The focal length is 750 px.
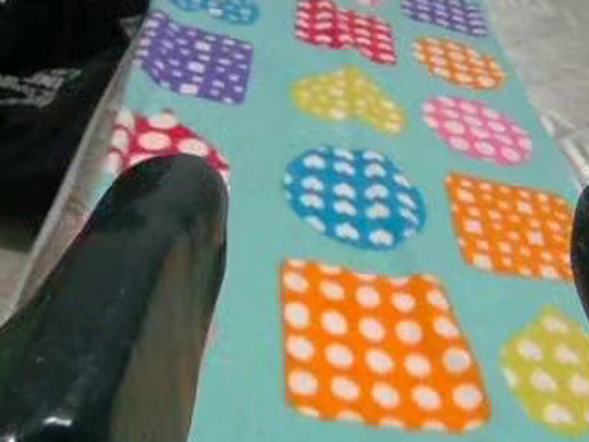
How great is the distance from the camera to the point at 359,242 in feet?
1.998

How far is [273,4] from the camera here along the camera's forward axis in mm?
911

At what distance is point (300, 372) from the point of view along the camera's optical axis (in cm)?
49.1

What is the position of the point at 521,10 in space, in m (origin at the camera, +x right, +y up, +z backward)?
(0.374, 0.347, -1.180)

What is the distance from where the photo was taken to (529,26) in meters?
1.125

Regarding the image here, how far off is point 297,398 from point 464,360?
130 millimetres

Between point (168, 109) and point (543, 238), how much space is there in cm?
36.4

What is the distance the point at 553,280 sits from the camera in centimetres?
62.9

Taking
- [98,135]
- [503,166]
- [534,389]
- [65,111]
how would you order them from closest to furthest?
[534,389] → [98,135] → [503,166] → [65,111]

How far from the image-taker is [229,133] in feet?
2.234

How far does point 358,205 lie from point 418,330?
14.3 centimetres

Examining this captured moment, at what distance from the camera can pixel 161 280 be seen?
0.073 metres

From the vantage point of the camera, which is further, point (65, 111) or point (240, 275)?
point (65, 111)

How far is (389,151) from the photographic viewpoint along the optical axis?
0.726 meters

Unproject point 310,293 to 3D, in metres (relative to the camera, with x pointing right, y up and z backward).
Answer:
(0.012, -0.052, -0.546)

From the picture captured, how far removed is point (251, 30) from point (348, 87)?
138mm

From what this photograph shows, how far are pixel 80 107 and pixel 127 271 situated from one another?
92.4 centimetres

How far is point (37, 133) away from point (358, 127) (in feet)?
1.404

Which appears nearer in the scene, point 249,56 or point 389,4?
point 249,56

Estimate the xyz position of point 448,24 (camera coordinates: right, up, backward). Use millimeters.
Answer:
(218, 278, -1028)

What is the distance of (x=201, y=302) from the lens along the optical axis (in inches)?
3.60

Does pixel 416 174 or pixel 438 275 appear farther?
pixel 416 174

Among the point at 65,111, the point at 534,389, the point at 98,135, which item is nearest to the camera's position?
the point at 534,389
